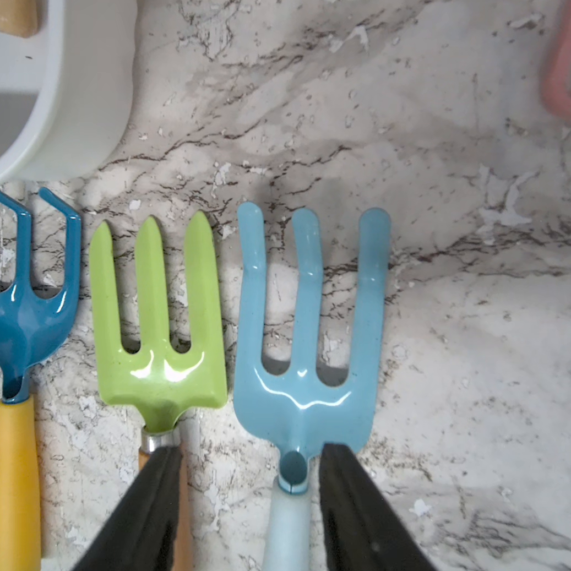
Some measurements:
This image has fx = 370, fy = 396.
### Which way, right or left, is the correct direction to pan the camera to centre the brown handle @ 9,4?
left

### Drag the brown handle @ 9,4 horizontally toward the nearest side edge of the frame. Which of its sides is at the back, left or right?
right

